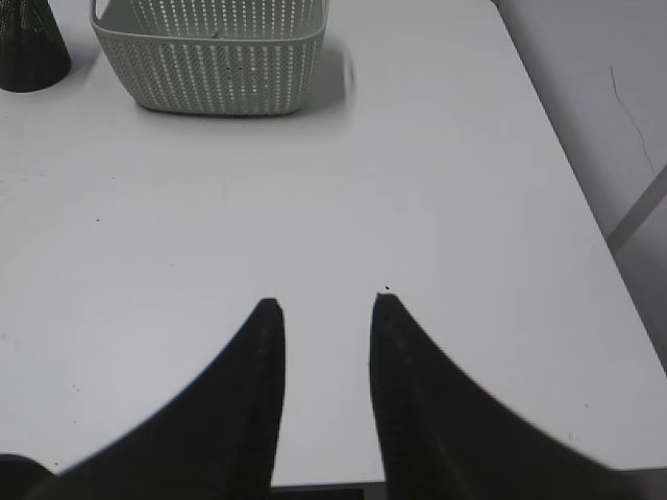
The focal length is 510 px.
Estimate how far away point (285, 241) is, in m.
0.406
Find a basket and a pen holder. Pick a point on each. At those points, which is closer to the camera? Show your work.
Basket: at (214, 53), depth ≈ 42.6 cm
Pen holder: at (26, 47), depth ≈ 48.0 cm
Comparison: 42.6 < 48.0
Answer: basket
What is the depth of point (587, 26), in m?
0.519
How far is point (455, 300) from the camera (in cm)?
38.0
